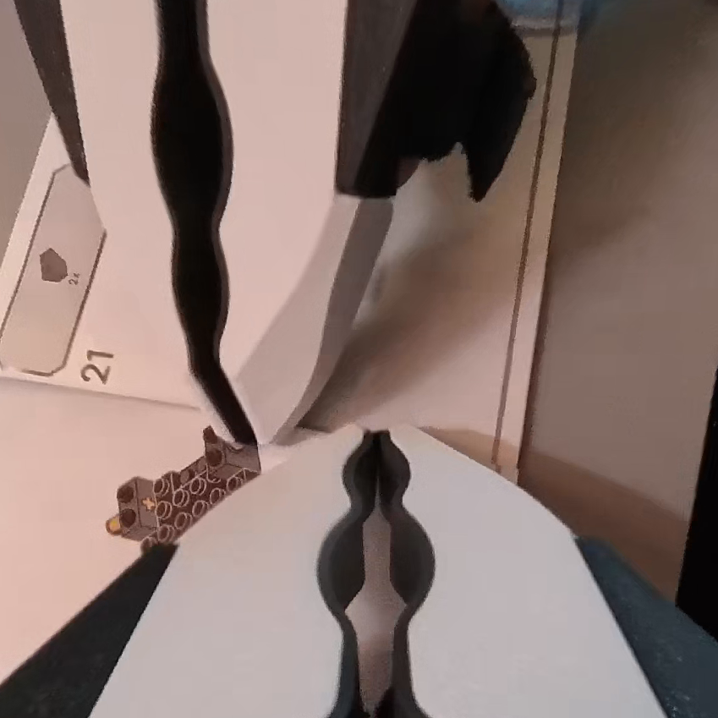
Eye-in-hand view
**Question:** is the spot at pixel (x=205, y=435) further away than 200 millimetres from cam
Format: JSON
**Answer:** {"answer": false}

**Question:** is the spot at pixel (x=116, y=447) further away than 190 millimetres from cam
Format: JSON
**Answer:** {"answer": false}

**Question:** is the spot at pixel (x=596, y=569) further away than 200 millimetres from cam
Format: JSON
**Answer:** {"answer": false}

